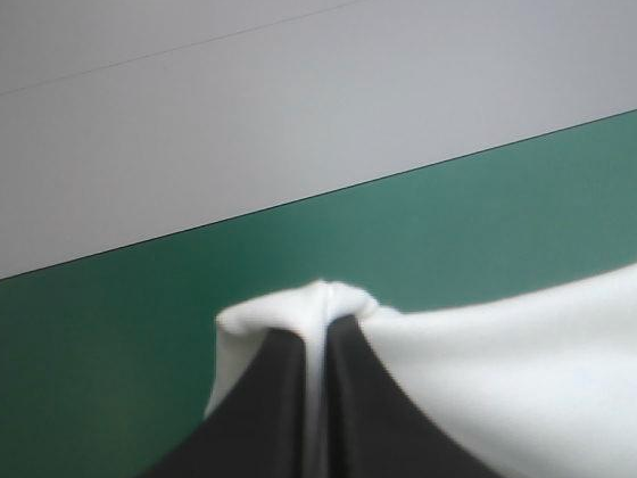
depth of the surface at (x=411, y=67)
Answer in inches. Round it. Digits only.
24
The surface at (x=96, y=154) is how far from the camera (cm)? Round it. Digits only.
60
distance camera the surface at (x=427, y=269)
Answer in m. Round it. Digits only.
0.50
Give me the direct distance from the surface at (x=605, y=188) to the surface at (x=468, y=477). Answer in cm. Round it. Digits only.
52
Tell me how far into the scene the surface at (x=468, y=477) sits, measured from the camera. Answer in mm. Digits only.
66
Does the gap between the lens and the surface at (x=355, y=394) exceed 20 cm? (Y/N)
N.
